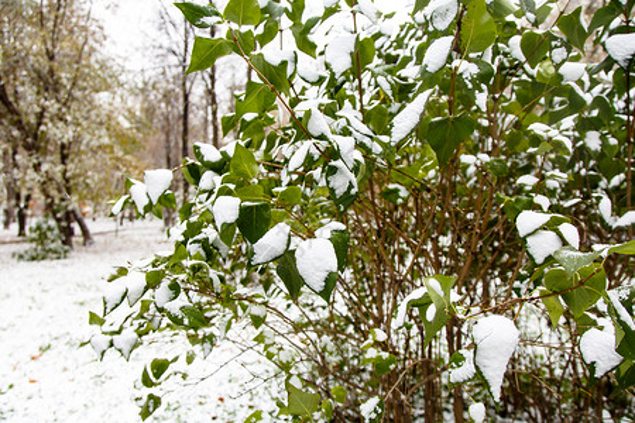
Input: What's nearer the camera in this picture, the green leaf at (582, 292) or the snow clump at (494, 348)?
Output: snow clump
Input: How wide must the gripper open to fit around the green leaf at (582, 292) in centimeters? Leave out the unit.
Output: 5.3
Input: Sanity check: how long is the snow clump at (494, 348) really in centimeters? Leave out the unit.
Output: 7.2
